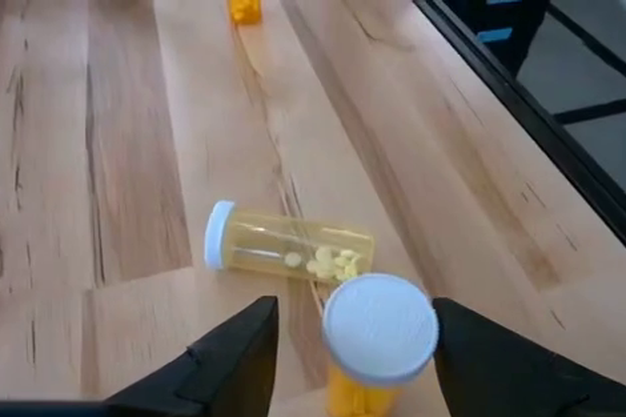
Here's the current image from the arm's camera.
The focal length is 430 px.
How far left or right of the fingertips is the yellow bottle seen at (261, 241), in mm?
Left: 35 millimeters
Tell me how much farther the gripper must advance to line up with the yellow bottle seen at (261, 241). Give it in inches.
Approx. 2.8 inches
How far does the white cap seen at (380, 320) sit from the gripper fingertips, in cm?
Approx. 1.2 centimeters
